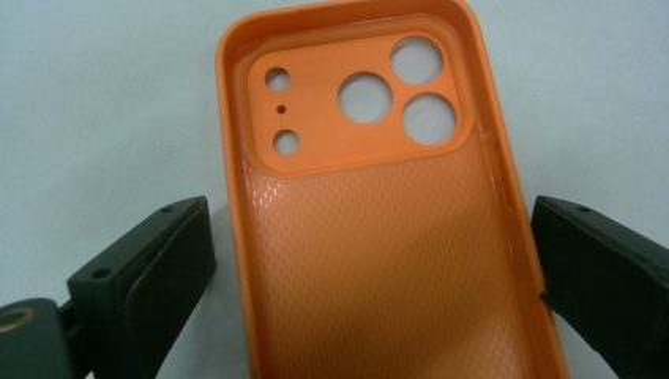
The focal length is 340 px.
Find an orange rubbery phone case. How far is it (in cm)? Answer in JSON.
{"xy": [392, 280], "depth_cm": 9.4}
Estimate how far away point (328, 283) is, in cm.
9.4
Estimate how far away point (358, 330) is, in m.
0.09
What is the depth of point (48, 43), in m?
0.11
